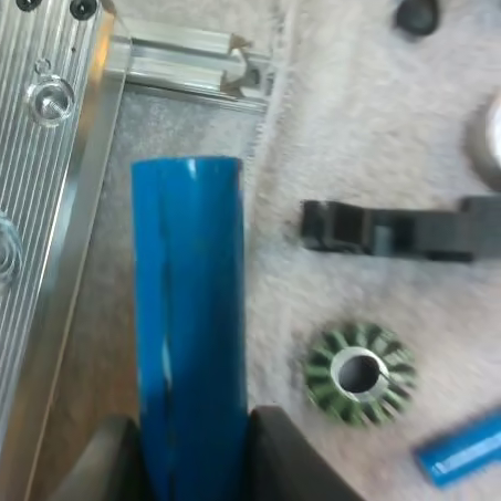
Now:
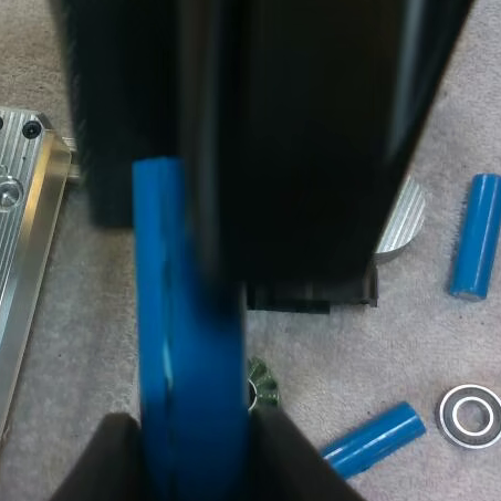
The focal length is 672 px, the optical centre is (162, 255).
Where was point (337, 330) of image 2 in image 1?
[479, 284]
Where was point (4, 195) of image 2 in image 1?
[46, 101]
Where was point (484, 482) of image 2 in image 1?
out of view
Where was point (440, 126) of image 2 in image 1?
out of view
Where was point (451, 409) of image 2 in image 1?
out of view
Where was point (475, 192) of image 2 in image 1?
out of view
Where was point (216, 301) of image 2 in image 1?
moved
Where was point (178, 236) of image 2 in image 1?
moved
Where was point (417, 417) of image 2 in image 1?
out of view
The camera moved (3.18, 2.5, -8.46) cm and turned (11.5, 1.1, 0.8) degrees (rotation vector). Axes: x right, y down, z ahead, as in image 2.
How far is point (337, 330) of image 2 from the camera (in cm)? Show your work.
In image 1: (479, 284)
Lens distortion: small
Corrected for the turn = (479, 284) rotated by (-11.5, -1.1, -0.8) degrees = (473, 417)
Disparity in x = 473 − 337 = 136 px
Pixels from centre = 473 − 162 = 311 px
Depth = (focal length × move right − pixels from centre × move ahead) ÷ disparity = (672 × 3.18 − 311 × (-8.46)) ÷ 136 = (2136.96 − (-2631.06)) ÷ 136 = 4768.02 ÷ 136 = 35.1 cm
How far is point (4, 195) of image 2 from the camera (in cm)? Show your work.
In image 1: (46, 101)
Lens distortion: small
Corrected for the turn = (46, 101) rotated by (-11.5, -1.1, -0.8) degrees = (35, 240)
Disparity in y = 240 − 195 = 45 px
Pixels from centre = 240 − 255 = -15 px
Depth = (focal length × move down − pixels from centre × move ahead) ÷ disparity = (672 × 2.5 − (-15) × (-8.46)) ÷ 45 = (1680 − 126.9) ÷ 45 = 1553.1 ÷ 45 = 34.5 cm
